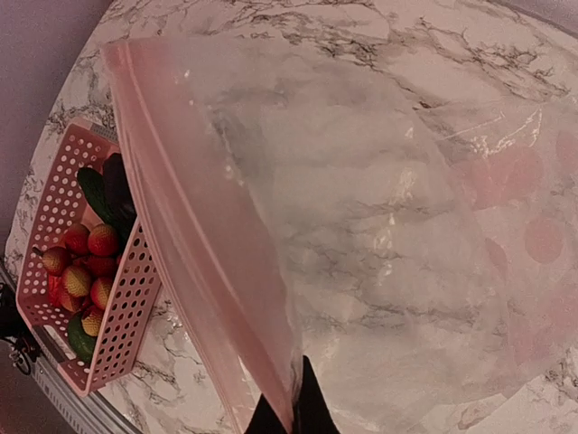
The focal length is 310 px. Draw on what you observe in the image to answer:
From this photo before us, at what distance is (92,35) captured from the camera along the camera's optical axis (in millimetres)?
512

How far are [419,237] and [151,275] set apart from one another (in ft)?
0.912

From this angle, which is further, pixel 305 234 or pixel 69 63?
pixel 69 63

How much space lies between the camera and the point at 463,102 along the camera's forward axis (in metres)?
0.267

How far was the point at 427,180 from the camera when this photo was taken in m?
0.271

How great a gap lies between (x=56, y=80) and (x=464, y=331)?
0.841m

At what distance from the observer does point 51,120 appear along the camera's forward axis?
505 millimetres

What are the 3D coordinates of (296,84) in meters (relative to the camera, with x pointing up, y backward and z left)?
(0.142, -0.321, -0.017)

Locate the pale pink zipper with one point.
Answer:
[184, 244]

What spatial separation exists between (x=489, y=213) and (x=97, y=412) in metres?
0.581

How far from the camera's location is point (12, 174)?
1.672 ft

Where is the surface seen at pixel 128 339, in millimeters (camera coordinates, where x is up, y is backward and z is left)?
(-146, -316, 179)

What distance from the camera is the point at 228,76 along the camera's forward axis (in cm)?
34.2

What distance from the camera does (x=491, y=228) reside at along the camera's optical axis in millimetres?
244

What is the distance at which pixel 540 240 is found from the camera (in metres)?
0.225

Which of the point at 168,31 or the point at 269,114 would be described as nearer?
the point at 269,114

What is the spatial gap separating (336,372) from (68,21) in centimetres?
83.7
